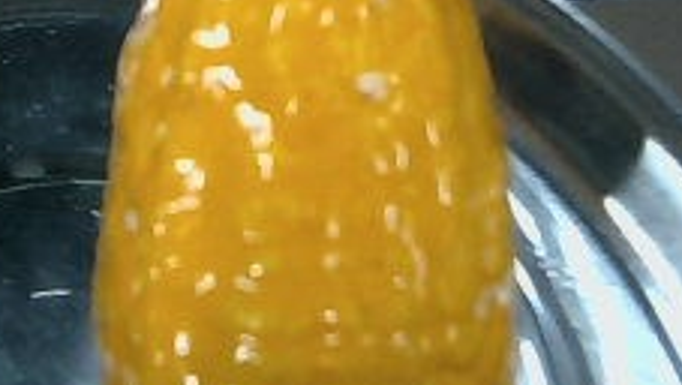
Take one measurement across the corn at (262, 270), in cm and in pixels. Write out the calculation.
True span ≈ 3.7 cm
Edge pixels: (97, 275), (508, 264)
Span in pixels = √((508 - 97)² + (275 - 264)²) = 411 px
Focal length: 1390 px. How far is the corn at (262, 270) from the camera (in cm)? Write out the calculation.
Depth = focal length × true span / span in pixels = 1390 × 3.7 / 411 = 12.5 cm
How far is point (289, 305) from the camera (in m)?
0.118
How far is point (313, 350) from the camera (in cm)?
11.8
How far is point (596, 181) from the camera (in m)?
0.192
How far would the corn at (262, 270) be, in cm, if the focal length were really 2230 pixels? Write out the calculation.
Depth = focal length × true span / span in pixels = 2230 × 3.7 / 411 = 20.1 cm
